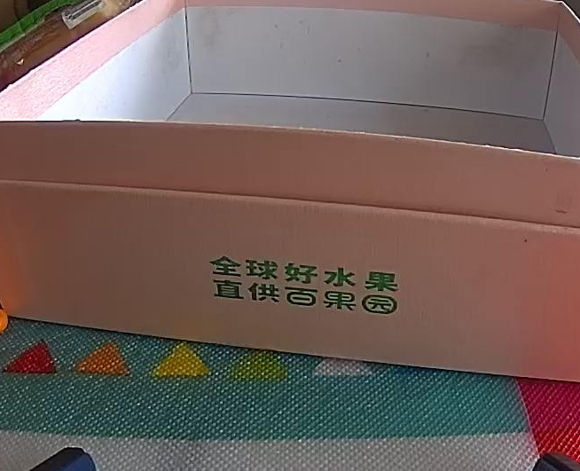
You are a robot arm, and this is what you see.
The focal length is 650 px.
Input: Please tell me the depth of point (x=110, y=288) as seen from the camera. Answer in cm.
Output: 18.8 cm or so.
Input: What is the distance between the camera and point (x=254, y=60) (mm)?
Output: Close to 343 mm.
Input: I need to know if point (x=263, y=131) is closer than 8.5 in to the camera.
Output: Yes
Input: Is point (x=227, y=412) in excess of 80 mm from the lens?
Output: Yes
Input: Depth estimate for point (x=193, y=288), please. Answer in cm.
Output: About 18.2 cm from the camera.
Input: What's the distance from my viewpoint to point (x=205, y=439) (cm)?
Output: Looks like 16.2 cm.
